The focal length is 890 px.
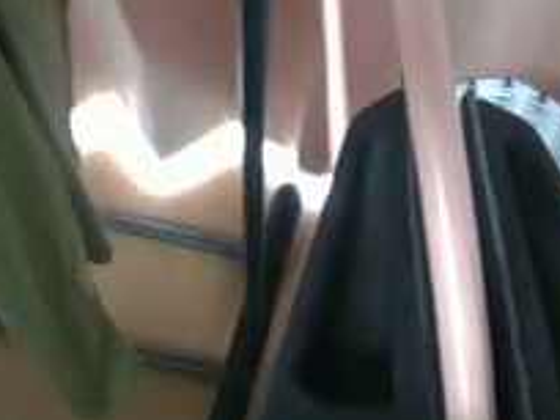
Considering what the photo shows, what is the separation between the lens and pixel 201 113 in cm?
114.4

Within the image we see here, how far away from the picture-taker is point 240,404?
109.1cm

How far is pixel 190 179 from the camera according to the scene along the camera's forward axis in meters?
1.218

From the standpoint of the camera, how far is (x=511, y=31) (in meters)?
0.887

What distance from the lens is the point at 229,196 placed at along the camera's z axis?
121.4 cm

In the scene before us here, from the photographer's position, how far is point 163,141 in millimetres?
1201

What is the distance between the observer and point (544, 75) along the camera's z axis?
3.095 ft

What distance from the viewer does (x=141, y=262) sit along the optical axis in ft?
3.837
